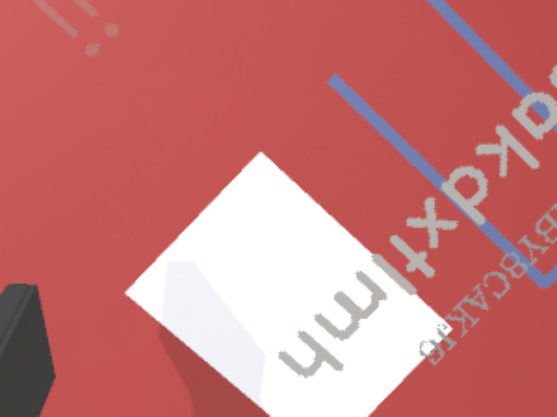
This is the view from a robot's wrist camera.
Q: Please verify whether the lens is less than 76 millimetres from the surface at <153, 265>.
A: No.
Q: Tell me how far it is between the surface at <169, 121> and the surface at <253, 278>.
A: About 38 millimetres.
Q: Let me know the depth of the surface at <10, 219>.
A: About 181 millimetres.
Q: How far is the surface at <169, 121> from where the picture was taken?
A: About 178 millimetres.
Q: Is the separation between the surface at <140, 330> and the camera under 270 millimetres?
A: Yes.
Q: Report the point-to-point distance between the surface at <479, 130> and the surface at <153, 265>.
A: About 74 millimetres.
